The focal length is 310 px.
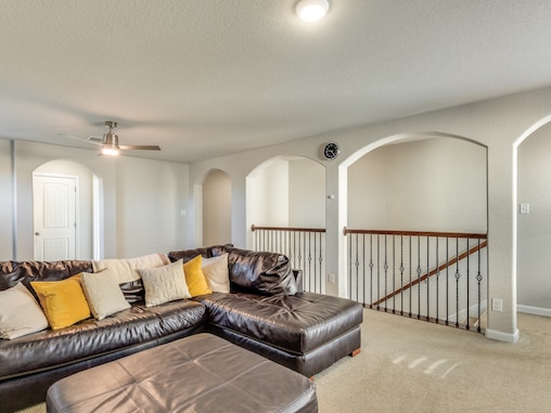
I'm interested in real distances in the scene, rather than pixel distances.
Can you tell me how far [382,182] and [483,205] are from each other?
1.49 metres

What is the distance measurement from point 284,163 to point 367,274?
114 inches

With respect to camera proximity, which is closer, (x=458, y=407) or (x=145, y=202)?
(x=458, y=407)

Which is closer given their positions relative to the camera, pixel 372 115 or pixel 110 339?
pixel 110 339

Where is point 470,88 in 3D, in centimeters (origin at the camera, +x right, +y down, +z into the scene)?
(174, -106, 288)

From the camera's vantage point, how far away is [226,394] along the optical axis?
4.43 ft

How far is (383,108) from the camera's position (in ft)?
11.1

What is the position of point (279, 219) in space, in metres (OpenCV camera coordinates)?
(0.07, 0.29, 6.52)

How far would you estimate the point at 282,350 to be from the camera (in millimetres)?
2271

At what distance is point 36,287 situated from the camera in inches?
87.4

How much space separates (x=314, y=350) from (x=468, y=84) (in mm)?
2595

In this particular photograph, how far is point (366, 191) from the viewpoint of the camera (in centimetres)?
564

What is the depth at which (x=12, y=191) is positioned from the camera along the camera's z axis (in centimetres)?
439

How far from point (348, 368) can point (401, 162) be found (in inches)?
148

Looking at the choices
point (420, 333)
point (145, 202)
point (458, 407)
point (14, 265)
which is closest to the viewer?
point (458, 407)

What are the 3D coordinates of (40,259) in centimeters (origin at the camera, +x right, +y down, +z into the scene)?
(-439, 100, 546)

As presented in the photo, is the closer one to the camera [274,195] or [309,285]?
[309,285]

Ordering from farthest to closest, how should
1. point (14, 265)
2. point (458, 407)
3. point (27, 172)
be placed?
point (27, 172) > point (14, 265) > point (458, 407)

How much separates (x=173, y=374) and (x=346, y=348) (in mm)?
1580

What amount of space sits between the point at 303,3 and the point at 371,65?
95 centimetres

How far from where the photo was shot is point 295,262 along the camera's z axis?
20.1 feet

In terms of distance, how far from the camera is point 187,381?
1.45m

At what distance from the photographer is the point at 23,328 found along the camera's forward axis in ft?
6.38
